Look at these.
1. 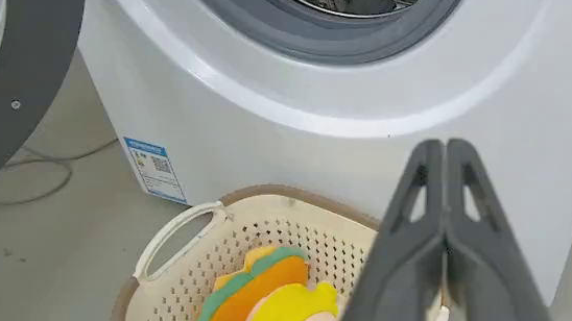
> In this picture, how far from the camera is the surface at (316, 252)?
I'd estimate 65.7 centimetres.
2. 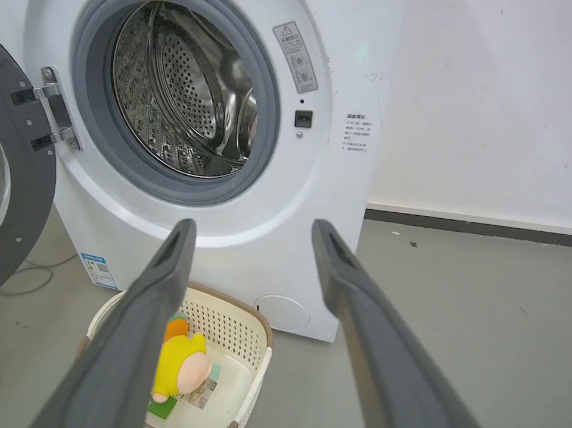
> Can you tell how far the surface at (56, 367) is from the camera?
Somewhere near 54.8 centimetres.
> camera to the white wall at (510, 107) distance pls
About 76.7 centimetres.
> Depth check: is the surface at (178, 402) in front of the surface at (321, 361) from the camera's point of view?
Yep.
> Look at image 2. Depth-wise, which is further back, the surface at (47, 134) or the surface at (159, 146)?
The surface at (159, 146).
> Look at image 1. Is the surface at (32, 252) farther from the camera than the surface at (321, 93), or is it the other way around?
The surface at (32, 252) lies farther out.
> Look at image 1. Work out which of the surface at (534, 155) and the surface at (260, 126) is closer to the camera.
The nearer one is the surface at (534, 155).
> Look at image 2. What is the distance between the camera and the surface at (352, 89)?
Maybe 34.4 centimetres.
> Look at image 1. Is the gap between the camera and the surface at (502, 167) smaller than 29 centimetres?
Nope.
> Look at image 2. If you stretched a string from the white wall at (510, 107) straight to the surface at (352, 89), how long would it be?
64.8 centimetres
